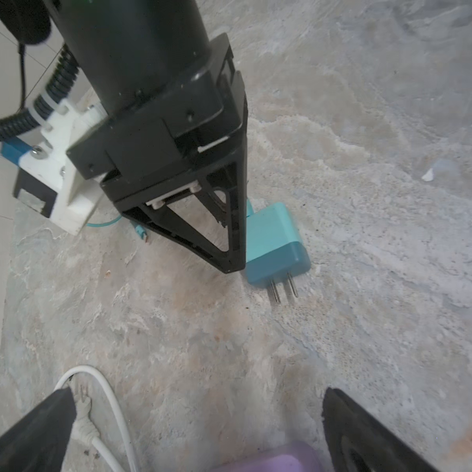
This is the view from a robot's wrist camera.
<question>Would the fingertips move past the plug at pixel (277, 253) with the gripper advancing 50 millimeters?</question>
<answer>No.</answer>
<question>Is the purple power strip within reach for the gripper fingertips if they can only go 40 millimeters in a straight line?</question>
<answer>No.</answer>
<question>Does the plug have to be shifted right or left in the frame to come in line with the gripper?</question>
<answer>Left.</answer>
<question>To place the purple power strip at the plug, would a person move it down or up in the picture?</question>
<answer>Up.</answer>
